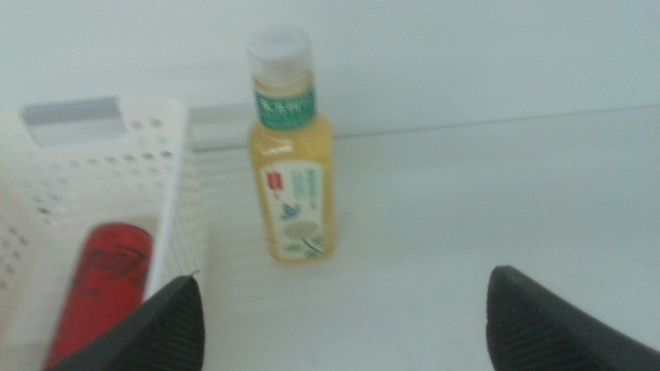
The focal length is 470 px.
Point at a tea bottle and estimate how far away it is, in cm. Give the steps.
Pixel: (292, 176)
Endpoints: (249, 146), (332, 144)
Apparent span = √((332 - 249)² + (146 - 144)²) = 83 px
Physical span ≈ 5.7 cm
Depth = focal length · physical span / apparent span = 470 · 5.7 / 83 = 32.3 cm
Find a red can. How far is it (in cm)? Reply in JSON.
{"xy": [103, 289], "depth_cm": 33.3}
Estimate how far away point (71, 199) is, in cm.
41.3
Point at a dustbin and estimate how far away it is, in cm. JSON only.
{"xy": [155, 144], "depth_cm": 37.3}
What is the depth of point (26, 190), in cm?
39.9
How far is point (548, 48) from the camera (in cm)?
48.0
